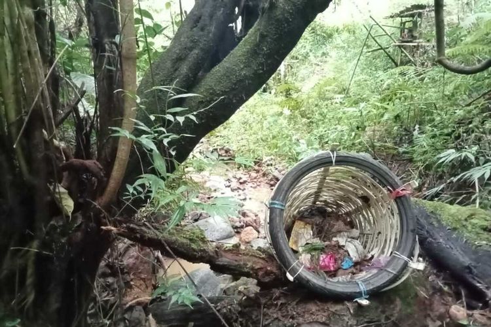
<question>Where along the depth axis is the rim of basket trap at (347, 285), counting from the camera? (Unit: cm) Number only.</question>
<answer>256</answer>
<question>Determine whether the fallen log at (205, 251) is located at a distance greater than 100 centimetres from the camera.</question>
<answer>yep</answer>
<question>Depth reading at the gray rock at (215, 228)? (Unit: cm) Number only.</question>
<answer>385</answer>
